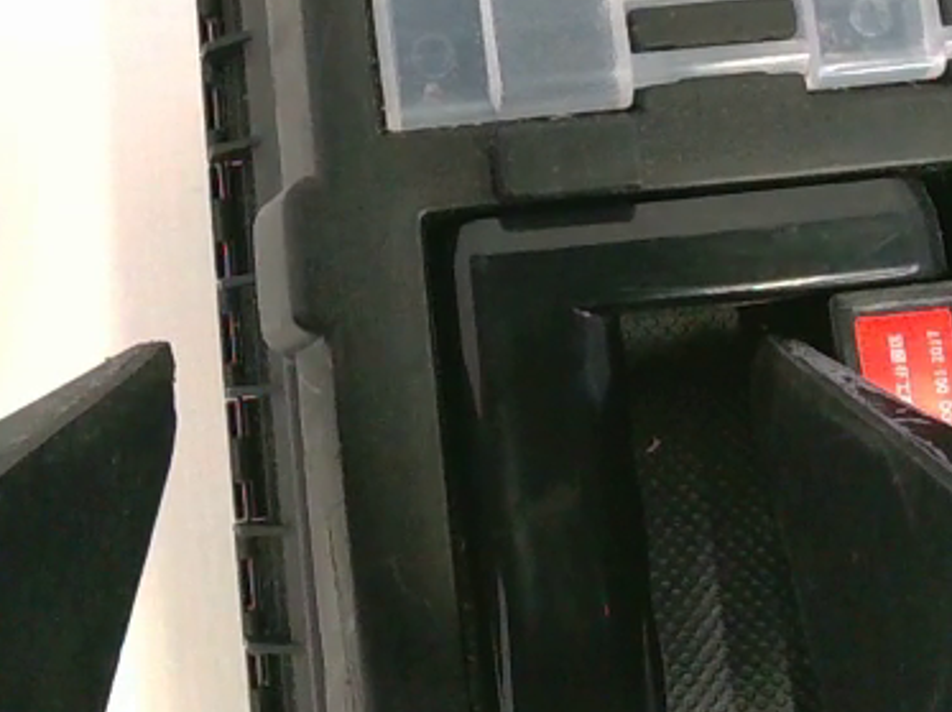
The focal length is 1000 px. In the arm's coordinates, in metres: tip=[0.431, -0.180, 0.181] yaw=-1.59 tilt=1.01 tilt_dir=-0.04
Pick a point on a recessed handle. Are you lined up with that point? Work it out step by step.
Recessed handle: pixel (710, 603)
Going straight down, the gripper lands at: (463, 371)
Error right in the picture ≈ 0.033 m
Error up in the picture ≈ -0.031 m
Picture right, in the arm's axes = (cos(yaw), sin(yaw)) = (cos(-1.59), sin(-1.59)) = (-0.019, -1.000)
Picture up, in the arm's axes = (-sin(yaw), cos(yaw)) = (1.000, -0.019)
Move = error right × picture right + error up × picture up = 0.033 × (-0.019, -1.000) + (-0.031) × (1.000, -0.019) = (-0.032, -0.032) m
Goal = tip + move = (0.431, -0.180) + (-0.032, -0.032) = (0.399, -0.212) m
Distance to move = √((-0.032)² + (-0.032)²) = 0.045 m
Lined up (within 0.02 m)? 0.045 ≥ 0.02, so no
